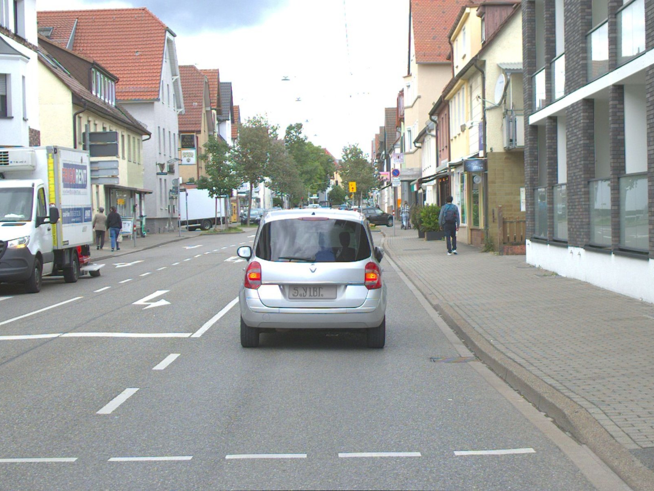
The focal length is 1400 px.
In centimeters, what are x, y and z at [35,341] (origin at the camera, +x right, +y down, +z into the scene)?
(-350, 114, 1681)

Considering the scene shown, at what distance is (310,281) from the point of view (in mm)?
14960

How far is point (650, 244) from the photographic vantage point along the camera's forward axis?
2100 centimetres

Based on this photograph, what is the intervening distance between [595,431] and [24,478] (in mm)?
3601

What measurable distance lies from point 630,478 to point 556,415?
2650 millimetres

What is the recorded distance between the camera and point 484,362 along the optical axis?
1468cm

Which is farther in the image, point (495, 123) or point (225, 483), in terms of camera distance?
point (495, 123)

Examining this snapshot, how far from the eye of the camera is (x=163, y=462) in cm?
860

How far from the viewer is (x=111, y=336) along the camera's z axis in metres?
17.0

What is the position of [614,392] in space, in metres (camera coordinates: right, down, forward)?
(2.21, 1.12, 10.79)

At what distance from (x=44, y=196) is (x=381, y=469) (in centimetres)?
2109

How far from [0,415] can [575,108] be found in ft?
62.2

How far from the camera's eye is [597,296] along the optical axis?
22027 mm

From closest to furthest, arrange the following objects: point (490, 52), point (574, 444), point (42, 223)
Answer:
point (574, 444), point (42, 223), point (490, 52)

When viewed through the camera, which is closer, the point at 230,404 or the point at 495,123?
the point at 230,404

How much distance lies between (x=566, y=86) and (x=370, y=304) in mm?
16011

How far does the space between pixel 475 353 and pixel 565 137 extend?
15022 millimetres

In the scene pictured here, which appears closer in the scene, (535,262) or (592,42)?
(592,42)

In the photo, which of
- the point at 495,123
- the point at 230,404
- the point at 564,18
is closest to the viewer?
the point at 230,404

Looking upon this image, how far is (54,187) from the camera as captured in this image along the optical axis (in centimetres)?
2882

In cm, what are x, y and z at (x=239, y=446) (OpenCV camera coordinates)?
(-56, 128, 901)

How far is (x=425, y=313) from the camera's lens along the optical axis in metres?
21.0

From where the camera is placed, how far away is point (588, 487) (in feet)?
24.7
